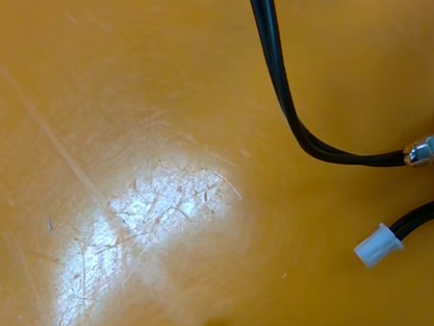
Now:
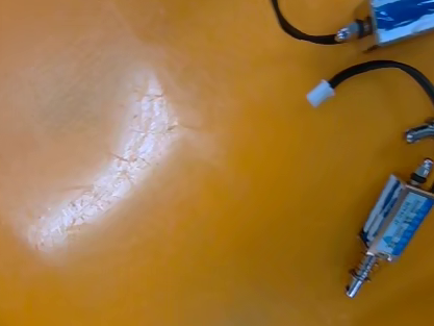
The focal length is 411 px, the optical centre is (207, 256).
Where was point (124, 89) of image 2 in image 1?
[60, 241]
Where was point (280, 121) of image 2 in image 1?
[310, 289]
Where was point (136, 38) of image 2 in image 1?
[77, 167]
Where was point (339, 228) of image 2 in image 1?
out of view
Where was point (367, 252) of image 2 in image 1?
out of view
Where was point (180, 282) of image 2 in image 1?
out of view
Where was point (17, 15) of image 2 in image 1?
out of view
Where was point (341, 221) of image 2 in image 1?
out of view
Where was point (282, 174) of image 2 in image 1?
out of view
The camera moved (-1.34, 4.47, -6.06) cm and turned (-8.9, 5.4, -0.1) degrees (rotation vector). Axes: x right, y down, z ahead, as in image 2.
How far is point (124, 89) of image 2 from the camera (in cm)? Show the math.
Same point in image 1: (60, 241)
Lens distortion: small
Without the rotation = (60, 241) rotated by (8.9, -5.4, 0.1) degrees = (11, 174)
Parallax in x = 11 − 124 = -113 px
Pixels from centre = 11 − 207 = -196 px
Depth = (focal length × move right − pixels from centre × move ahead) ÷ parallax = (411 × (-1.34) − (-196) × (-6.06)) ÷ (-113) = (-550.74 − 1187.76) ÷ (-113) = -1738.5 ÷ (-113) = 15.4 cm
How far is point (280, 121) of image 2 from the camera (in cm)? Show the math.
Same point in image 1: (310, 289)
Lens distortion: small
Without the rotation = (310, 289) rotated by (8.9, -5.4, 0.1) degrees = (270, 225)
Parallax in y = 225 − 121 = 104 px
Pixels from centre = 225 − 256 = -31 px
Depth = (focal length × move down − pixels from centre × move ahead) ÷ parallax = (411 × 4.47 − (-31) × (-6.06)) ÷ 104 = (1837.17 − 187.86) ÷ 104 = 1649.31 ÷ 104 = 15.9 cm
